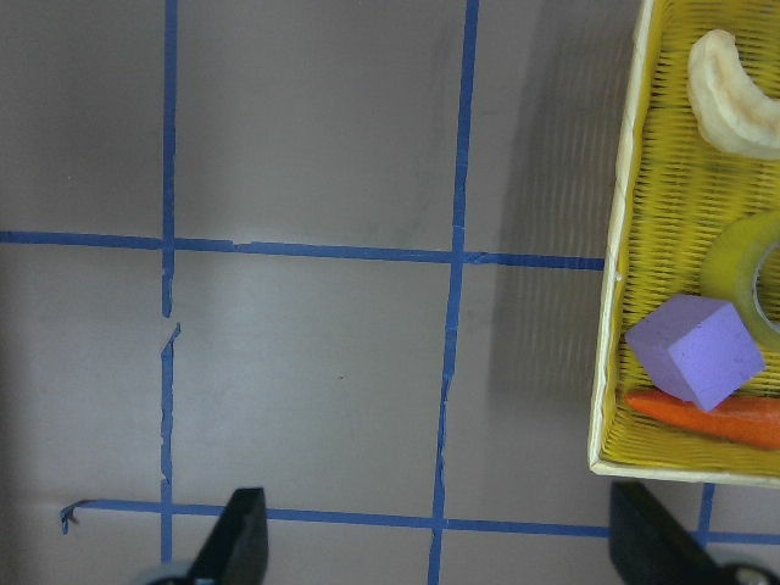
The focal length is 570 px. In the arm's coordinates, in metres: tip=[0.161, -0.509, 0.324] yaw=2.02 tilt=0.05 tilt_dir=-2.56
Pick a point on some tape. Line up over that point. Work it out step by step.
Tape: pixel (737, 255)
Spot straight below the gripper: (412, 340)
Error right in the picture ≈ 0.247 m
Error up in the picture ≈ 0.068 m
Picture right, in the arm's axes = (cos(yaw), sin(yaw)) = (cos(2.02), sin(2.02)) = (-0.434, 0.901)
Picture up, in the arm's axes = (-sin(yaw), cos(yaw)) = (-0.901, -0.434)
Move = error right * picture right + error up * picture up = 0.247 * (-0.434, 0.901) + 0.068 * (-0.901, -0.434) = (-0.168, 0.193) m
Target = tip + move = (0.161, -0.509) + (-0.168, 0.193) = (-0.007, -0.316) m
Distance to move = sqrt((-0.168)^2 + 0.193^2) = 0.256 m
Lined up before the move (within 0.02 m)? 0.256 >= 0.02, so no
